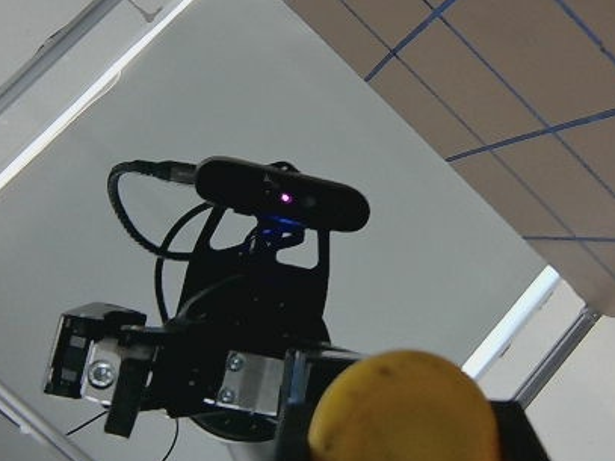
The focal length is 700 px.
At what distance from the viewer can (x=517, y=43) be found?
87.7cm

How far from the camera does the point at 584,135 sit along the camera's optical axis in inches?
37.08

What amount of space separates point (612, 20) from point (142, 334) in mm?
636

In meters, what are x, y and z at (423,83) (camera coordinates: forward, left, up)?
(1.216, -0.204, 0.258)

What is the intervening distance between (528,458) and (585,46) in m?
0.744

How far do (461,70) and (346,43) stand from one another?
13.31 inches

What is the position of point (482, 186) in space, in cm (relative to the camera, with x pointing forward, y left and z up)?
(142.2, -36.0, 9.0)

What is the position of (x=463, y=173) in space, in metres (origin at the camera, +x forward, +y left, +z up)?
(1.450, -0.325, 0.120)

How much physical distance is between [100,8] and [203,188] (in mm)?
1270

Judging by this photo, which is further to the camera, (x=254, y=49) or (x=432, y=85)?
(x=254, y=49)

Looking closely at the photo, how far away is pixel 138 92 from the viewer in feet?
8.190

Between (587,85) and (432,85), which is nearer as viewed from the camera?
(587,85)

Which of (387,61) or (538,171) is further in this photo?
(387,61)

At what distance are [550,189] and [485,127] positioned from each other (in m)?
0.154

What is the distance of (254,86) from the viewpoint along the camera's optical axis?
2.545m

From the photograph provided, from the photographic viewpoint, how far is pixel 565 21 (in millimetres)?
764

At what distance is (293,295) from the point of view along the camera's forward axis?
32.1cm

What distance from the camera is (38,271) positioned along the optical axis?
2.469m

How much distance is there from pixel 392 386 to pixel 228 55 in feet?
8.222

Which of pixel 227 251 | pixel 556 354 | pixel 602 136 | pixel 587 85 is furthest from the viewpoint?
pixel 556 354

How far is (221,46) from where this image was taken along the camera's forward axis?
2.525 meters

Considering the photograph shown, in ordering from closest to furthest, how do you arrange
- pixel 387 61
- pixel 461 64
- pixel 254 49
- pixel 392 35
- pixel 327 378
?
pixel 327 378 < pixel 461 64 < pixel 392 35 < pixel 387 61 < pixel 254 49

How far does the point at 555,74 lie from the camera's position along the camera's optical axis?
0.869 meters
